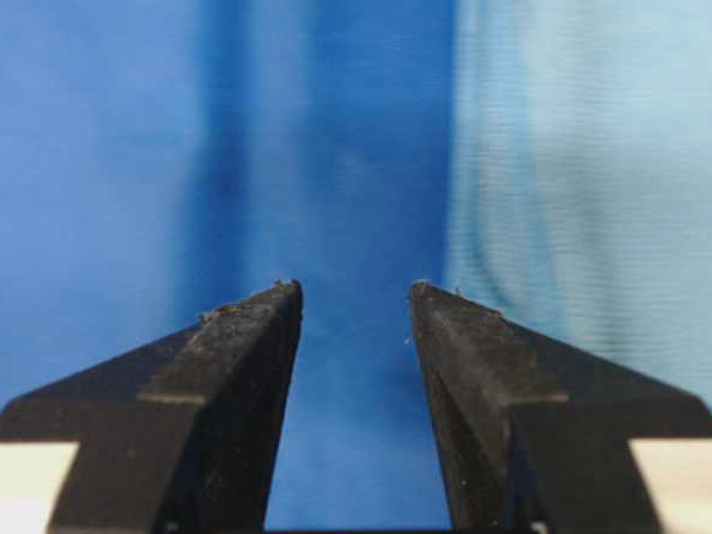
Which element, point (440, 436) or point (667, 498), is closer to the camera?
point (667, 498)

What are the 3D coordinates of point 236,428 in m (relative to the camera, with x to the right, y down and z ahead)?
(-0.016, 0.022, 0.104)

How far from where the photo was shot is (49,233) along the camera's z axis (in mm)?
236

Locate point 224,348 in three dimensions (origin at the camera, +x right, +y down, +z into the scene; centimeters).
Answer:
(-1.9, 1.2, 11.0)

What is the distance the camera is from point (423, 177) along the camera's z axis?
0.759ft

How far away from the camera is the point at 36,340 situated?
230mm

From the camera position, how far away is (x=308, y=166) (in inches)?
9.25

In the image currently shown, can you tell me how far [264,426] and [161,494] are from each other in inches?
2.03

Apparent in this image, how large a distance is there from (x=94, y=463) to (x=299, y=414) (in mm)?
146

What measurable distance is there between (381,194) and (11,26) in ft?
0.43

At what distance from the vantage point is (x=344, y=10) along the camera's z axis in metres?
0.24

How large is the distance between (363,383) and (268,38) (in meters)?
0.11

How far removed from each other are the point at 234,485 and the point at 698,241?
0.15 meters

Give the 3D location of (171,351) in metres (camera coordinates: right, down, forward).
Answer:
(-0.026, 0.012, 0.107)

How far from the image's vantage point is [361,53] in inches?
9.49

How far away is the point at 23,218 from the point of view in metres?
0.24

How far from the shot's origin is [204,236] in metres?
0.23

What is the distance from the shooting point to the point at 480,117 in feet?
0.73

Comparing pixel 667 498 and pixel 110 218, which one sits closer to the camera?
pixel 667 498

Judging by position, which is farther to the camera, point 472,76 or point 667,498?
point 472,76

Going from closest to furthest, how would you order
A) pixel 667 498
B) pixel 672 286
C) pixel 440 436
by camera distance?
pixel 667 498 → pixel 440 436 → pixel 672 286

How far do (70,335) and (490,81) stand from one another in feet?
0.47

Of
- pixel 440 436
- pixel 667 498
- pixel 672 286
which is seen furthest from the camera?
pixel 672 286
